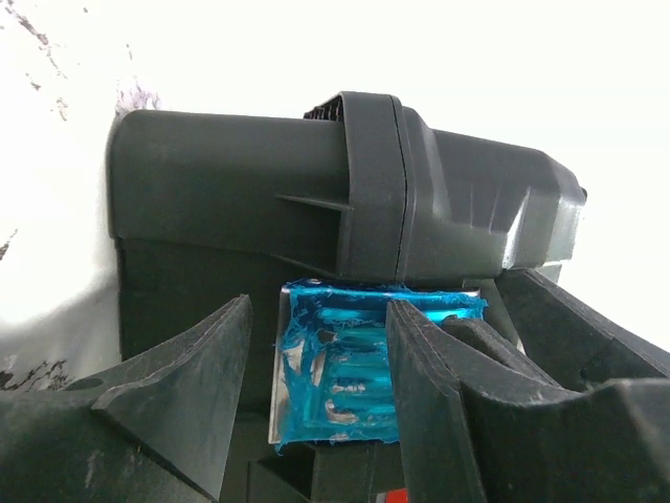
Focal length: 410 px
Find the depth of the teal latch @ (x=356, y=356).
Relative to the camera, the teal latch @ (x=356, y=356) sits at a depth of 15.5 cm.
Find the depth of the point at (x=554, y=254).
Relative to the camera, the point at (x=554, y=254) sits at a depth of 19.1 cm.
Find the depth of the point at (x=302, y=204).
Relative to the camera, the point at (x=302, y=204) sits at a depth of 15.7 cm.
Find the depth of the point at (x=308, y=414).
Relative to the camera, the point at (x=308, y=414) sits at a depth of 15.8 cm.
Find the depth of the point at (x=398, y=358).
Relative to the camera, the point at (x=398, y=358) sits at a depth of 12.5 cm.
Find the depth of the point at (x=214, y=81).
Relative to the camera, the point at (x=214, y=81) sits at a depth of 45.4 cm.
